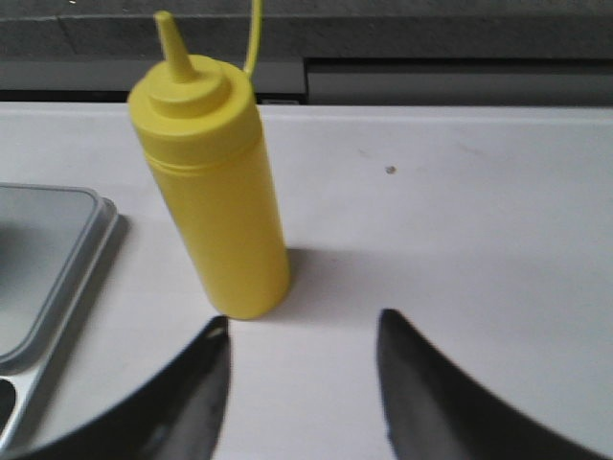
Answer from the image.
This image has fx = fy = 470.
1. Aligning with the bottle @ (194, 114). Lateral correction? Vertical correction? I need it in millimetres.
Move the gripper 52 mm left and 41 mm up.
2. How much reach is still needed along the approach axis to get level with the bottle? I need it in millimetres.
Something like 115 mm.
